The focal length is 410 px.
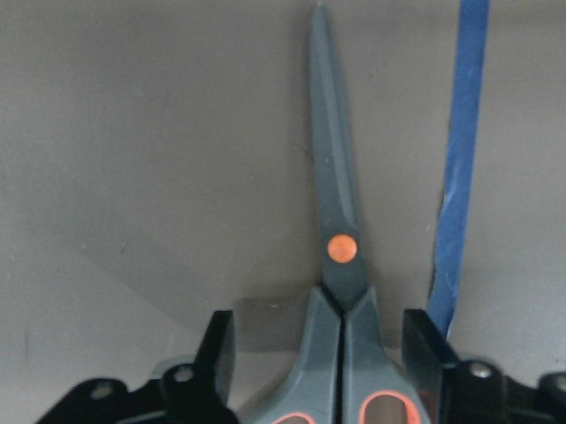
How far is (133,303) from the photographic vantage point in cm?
14.8

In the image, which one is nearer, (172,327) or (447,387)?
(447,387)

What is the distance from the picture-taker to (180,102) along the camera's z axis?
5.42 inches

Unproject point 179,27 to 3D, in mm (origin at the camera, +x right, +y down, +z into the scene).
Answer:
(-35, -60, 134)

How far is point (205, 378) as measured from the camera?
0.11 meters

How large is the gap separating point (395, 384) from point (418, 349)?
18 mm

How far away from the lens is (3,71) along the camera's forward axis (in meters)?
0.14

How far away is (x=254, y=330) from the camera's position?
15.1 centimetres

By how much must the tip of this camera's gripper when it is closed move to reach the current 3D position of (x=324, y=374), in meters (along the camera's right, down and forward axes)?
(0.001, -0.001, -0.017)

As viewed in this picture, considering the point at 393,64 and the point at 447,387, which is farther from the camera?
the point at 393,64

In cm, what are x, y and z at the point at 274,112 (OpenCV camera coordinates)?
(-0.4, -3.4, 13.9)

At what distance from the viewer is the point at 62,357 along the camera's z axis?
0.15m

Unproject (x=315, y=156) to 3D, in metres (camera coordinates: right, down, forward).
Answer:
(0.010, -0.018, 0.138)

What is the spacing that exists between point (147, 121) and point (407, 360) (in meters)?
0.13

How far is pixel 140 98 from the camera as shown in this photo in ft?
0.45

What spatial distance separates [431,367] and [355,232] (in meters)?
0.05

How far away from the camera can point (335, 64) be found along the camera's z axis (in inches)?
5.35

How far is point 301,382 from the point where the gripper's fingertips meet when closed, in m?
0.02

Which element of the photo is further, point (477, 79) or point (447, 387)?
point (477, 79)

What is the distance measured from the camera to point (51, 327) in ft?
0.49

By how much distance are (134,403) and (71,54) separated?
0.11 m

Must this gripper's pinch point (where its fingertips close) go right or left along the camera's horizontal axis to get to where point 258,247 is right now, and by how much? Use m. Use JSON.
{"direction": "left", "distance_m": 0.022}

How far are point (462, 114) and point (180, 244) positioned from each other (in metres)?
0.11

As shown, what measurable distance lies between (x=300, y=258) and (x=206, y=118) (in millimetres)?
59
